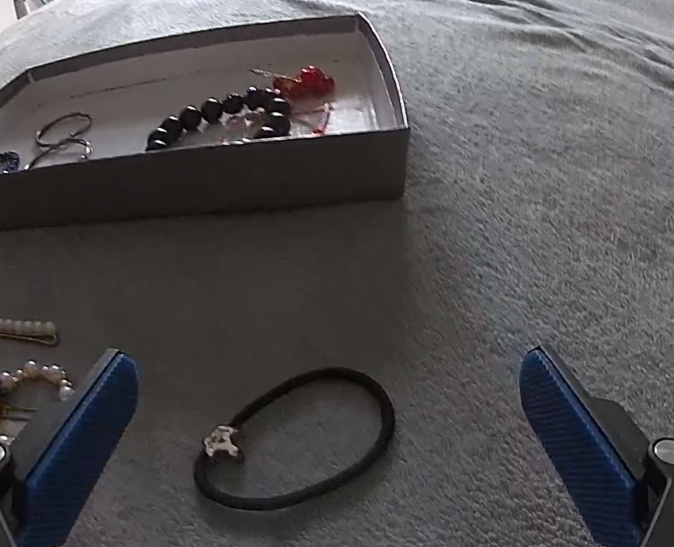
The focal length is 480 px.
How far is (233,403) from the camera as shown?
14.7 cm

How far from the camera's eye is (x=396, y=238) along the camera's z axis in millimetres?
197

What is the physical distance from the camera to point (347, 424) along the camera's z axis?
0.141m

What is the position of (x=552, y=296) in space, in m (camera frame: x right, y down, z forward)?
(0.082, 0.010, 0.169)

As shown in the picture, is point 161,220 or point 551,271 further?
point 161,220

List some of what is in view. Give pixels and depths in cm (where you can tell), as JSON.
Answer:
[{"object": "black hair tie", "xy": [298, 436]}, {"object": "grey tray", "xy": [174, 188], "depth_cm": 20.2}, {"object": "black bead bracelet", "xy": [213, 112]}, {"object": "pearl hair clip", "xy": [8, 327], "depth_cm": 16.5}]

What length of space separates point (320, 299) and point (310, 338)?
1.8cm

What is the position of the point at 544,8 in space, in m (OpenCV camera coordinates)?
(0.239, -0.292, 0.443)

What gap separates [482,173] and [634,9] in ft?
1.712

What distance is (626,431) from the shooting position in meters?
0.076

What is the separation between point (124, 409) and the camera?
0.103 meters

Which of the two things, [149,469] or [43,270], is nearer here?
[149,469]

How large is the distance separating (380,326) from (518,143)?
0.145m

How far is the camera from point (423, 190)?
21.8cm

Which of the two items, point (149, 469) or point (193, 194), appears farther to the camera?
point (193, 194)

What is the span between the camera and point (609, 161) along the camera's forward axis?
0.749 ft

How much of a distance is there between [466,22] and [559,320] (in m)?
0.347

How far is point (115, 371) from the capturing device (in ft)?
0.332
